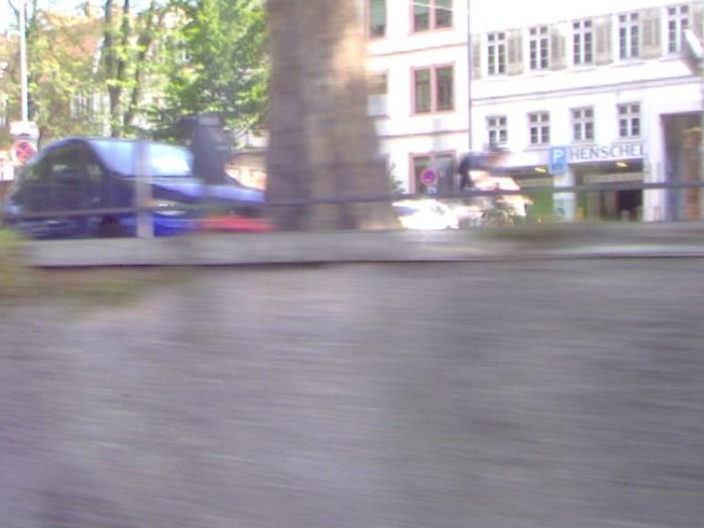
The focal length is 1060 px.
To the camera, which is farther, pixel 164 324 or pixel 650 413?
pixel 164 324

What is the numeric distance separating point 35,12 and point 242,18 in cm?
86

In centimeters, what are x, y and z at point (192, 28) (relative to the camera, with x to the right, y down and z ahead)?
(-53, -74, 344)

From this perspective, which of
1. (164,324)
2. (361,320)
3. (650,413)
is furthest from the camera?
(164,324)

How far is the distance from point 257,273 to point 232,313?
151 millimetres

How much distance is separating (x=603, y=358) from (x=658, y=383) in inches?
5.6

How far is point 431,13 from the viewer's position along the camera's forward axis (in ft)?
10.3

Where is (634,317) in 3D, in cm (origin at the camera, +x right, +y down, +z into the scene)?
(69, 13, 279)

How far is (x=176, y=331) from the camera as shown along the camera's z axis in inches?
131

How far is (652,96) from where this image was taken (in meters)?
42.6

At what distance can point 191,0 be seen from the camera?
3408 mm

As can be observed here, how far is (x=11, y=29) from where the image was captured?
3.75 meters

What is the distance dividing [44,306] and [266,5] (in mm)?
1224

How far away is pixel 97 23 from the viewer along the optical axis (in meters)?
3.59

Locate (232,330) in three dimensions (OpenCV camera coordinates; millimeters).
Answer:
(-376, 197, 3257)

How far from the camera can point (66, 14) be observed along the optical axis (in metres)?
3.62

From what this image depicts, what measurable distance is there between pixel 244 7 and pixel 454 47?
1723 inches

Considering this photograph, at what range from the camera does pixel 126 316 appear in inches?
134

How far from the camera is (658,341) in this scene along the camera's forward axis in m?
2.79

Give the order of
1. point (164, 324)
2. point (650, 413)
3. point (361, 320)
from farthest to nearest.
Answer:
point (164, 324), point (361, 320), point (650, 413)

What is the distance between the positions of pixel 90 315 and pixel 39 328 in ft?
0.70
